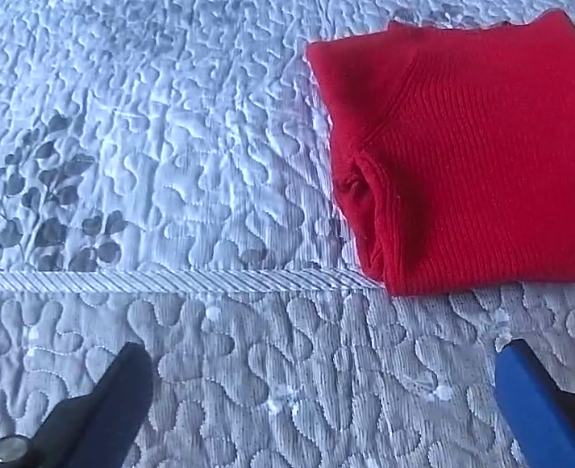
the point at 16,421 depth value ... 27 centimeters
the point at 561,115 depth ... 32 centimeters
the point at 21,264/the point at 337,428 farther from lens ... the point at 21,264
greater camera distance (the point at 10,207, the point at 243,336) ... the point at 10,207
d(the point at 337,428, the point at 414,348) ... 7 centimeters
